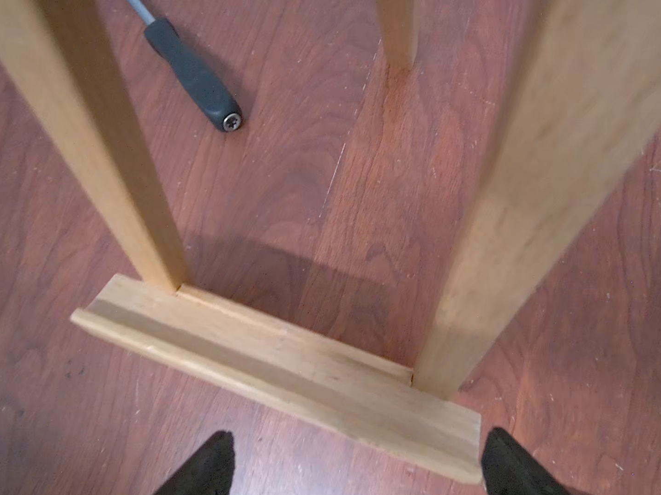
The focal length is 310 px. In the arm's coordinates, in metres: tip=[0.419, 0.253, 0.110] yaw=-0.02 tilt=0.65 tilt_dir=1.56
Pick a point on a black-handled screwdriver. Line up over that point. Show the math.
Black-handled screwdriver: at (193, 76)
Going straight down, the gripper lands at: (362, 413)
Offset right in the picture ≈ -0.116 m
Offset up in the picture ≈ 0.190 m
Picture right, in the arm's axes = (cos(yaw), sin(yaw)) = (cos(-0.02), sin(-0.02)) = (1.000, -0.020)
Picture up, in the arm's axes = (-sin(yaw), cos(yaw)) = (0.020, 1.000)
Move = offset right × picture right + offset up × picture up = -0.116 × (1.000, -0.020) + 0.190 × (0.020, 1.000) = (-0.112, 0.192) m
Goal = tip + move = (0.419, 0.253) + (-0.112, 0.192) = (0.307, 0.445) m
Distance to move = √((-0.112)² + 0.192²) = 0.222 m
Lined up already (within 0.02 m)? 0.222 ≥ 0.02, so no
